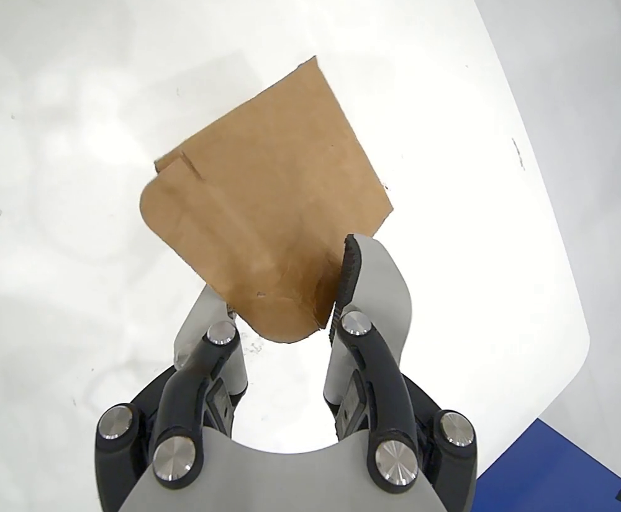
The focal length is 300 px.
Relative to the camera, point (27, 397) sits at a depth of 19.3 cm.
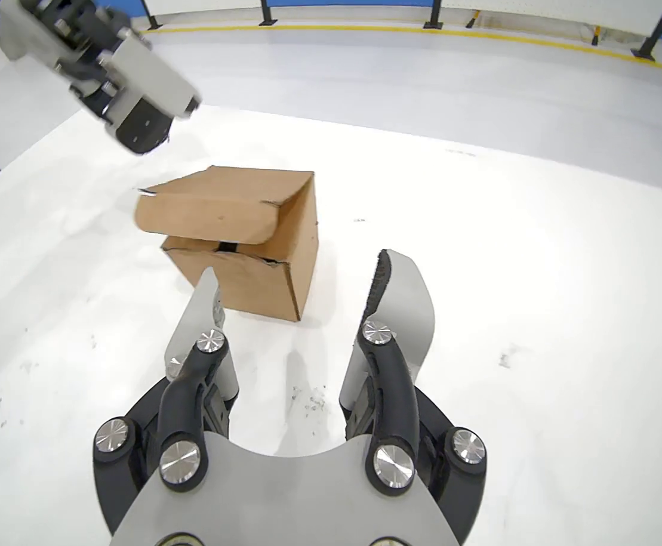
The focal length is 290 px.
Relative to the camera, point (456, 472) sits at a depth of 6.7 cm.
